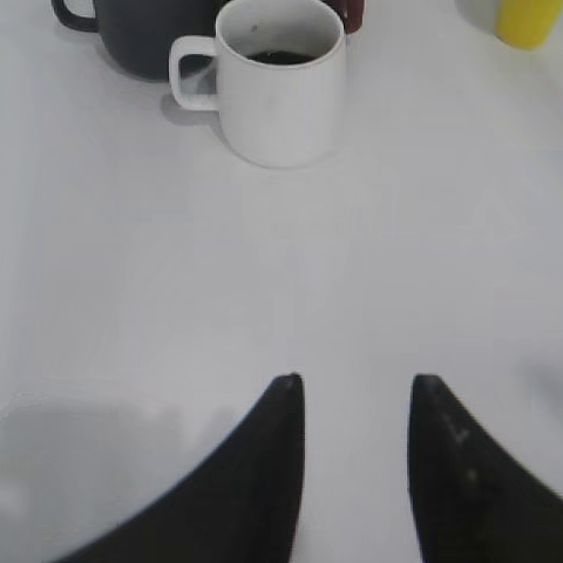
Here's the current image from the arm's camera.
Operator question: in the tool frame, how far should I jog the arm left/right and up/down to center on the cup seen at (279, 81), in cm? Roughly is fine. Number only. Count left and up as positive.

[4, 5]

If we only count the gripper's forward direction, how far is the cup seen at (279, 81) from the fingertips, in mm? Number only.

269

